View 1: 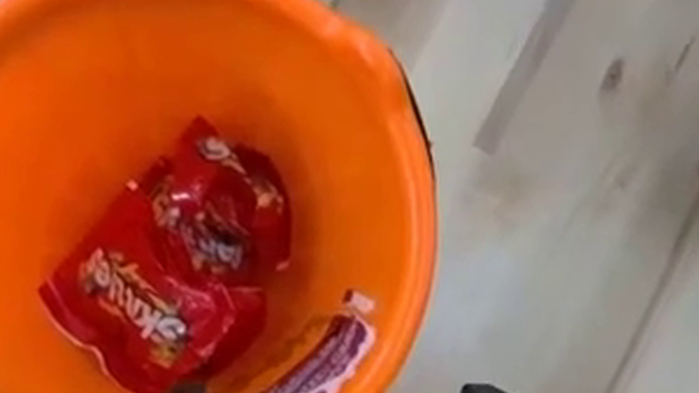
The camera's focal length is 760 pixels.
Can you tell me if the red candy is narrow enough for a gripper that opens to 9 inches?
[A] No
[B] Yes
[B]
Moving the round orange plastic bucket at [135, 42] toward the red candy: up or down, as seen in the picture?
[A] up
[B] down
[B]
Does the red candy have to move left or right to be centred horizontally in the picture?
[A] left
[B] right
[B]
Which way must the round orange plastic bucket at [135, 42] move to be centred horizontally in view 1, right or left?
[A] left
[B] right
[B]
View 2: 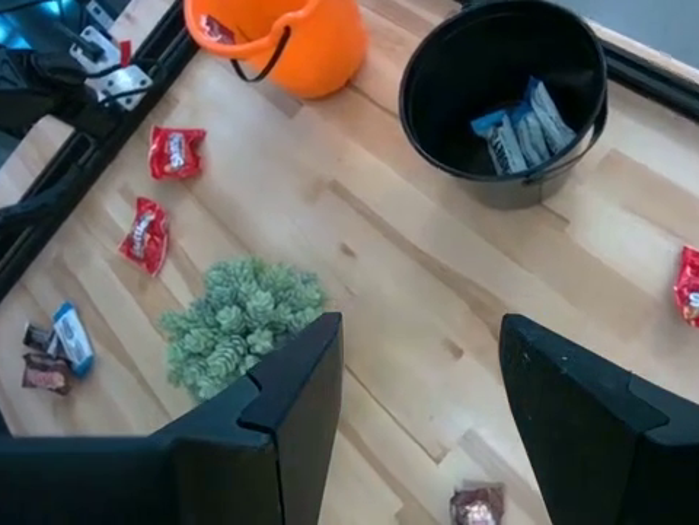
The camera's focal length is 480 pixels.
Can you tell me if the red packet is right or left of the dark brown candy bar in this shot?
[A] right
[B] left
[B]
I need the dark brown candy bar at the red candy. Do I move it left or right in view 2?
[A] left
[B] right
[A]
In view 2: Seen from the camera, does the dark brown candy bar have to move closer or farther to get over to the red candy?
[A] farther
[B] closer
[A]
